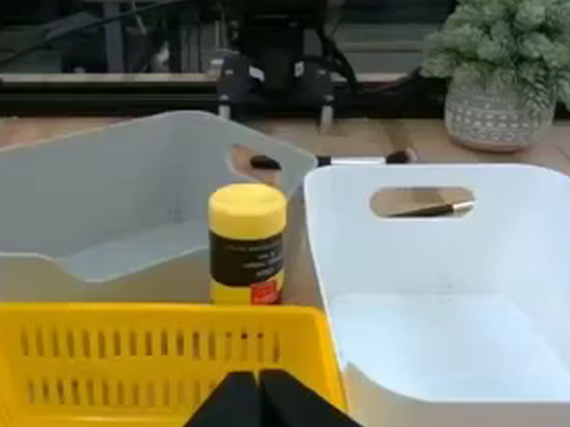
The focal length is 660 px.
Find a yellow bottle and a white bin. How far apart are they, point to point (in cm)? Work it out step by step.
Yellow bottle: at (248, 207), depth ≈ 28.2 cm
White bin: at (556, 374), depth ≈ 32.9 cm
Gap across the image ≈ 17.6 cm
Depth gap = 32.9 - 28.2 = 4.7 cm
Total distance = √(gap across the image² + depth gap²) = √(17.6² + 4.7²) = 18.2 cm
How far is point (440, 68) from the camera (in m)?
0.58
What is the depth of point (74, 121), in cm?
71.6
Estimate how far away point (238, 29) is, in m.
0.69
